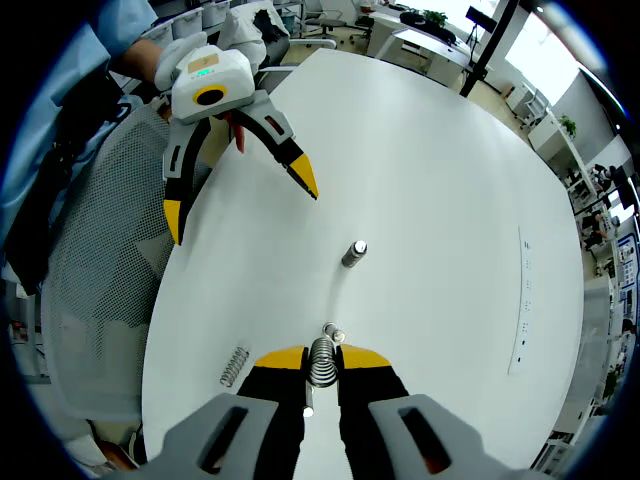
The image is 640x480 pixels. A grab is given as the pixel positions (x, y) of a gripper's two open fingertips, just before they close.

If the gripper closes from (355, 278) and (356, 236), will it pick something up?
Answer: Yes

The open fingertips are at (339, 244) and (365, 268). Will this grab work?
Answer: Yes

